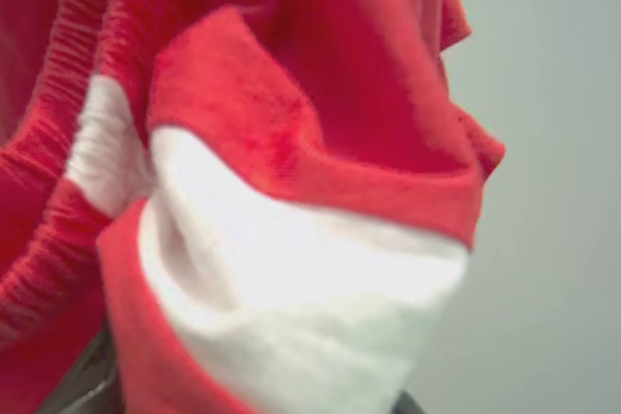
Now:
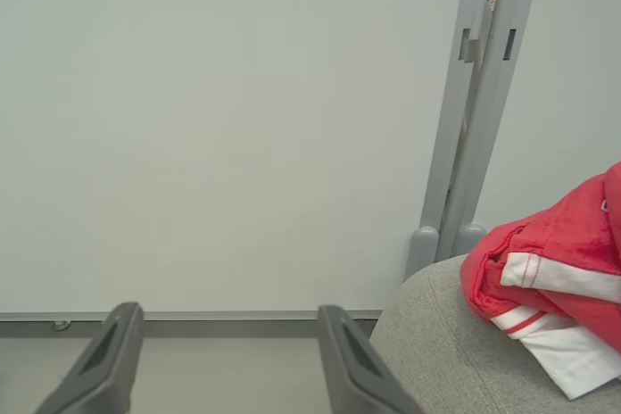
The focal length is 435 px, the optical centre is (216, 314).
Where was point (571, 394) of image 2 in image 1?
out of view
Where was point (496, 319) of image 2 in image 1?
out of view
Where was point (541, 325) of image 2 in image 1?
out of view
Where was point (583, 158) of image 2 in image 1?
out of view
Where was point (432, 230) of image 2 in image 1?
out of view
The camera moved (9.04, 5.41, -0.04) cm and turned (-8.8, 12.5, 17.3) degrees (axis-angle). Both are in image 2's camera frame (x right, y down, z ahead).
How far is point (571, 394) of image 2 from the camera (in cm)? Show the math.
In image 1: out of view, so can't triangulate
Depth ≈ 25.1 cm
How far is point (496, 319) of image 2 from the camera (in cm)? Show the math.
In image 1: out of view, so can't triangulate
Depth ≈ 27.3 cm
